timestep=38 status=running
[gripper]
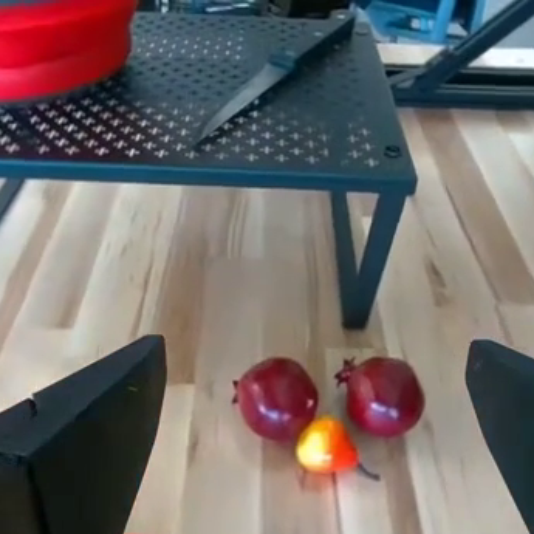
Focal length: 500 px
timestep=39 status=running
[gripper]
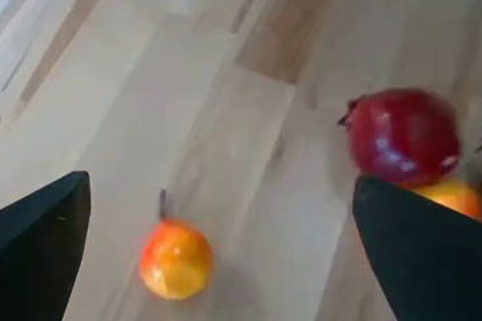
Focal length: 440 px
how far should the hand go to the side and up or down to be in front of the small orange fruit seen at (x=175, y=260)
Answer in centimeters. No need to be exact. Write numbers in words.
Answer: left: one centimetre, then down: six centimetres
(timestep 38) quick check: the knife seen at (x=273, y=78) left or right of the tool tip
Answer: left
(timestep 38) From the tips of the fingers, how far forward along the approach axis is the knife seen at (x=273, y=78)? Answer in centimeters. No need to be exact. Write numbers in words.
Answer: twenty-five centimetres
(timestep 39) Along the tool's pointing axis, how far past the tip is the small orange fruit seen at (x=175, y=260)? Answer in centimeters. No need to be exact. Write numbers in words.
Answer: five centimetres
